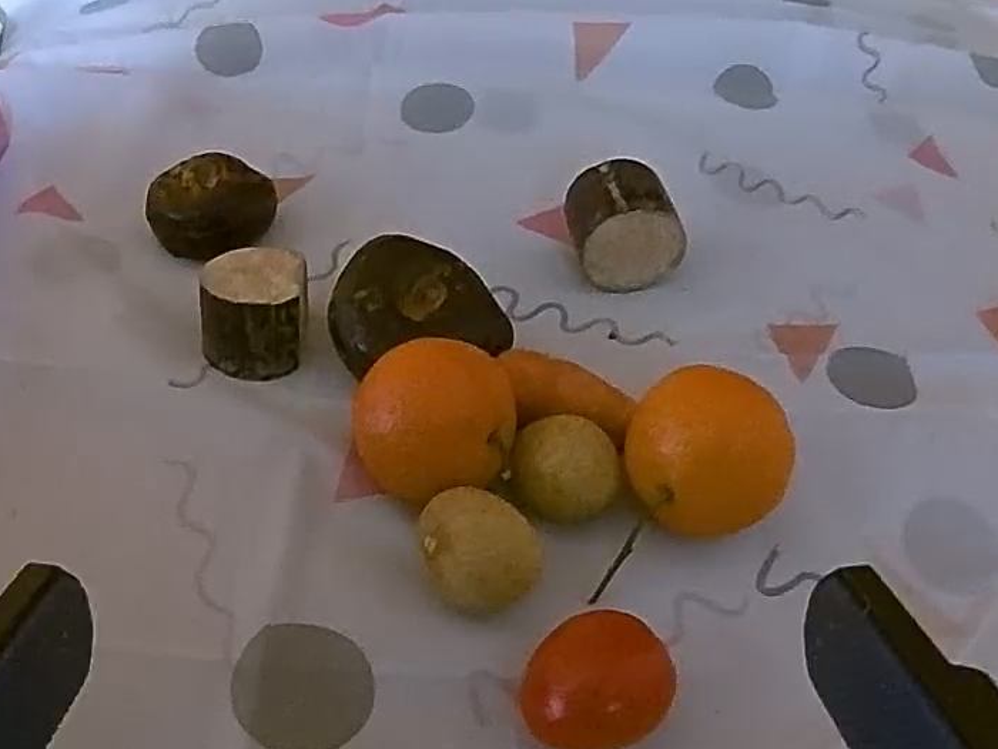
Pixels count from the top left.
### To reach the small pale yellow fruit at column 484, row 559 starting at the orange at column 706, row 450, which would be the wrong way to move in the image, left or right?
right

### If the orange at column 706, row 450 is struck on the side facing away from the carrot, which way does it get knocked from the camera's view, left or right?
left

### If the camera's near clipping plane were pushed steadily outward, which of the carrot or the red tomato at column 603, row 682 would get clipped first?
the red tomato

